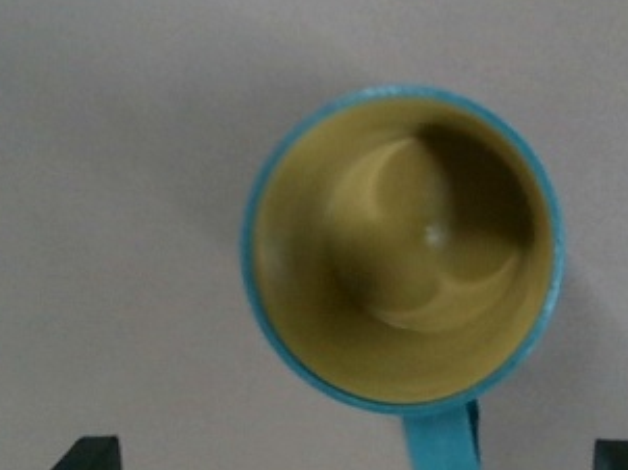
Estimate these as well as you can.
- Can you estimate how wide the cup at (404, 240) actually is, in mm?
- approximately 80 millimeters
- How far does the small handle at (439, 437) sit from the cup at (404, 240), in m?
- approximately 0.099 meters
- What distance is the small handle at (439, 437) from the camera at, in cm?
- approximately 21.1 centimeters
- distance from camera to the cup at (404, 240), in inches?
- approximately 11.8 inches
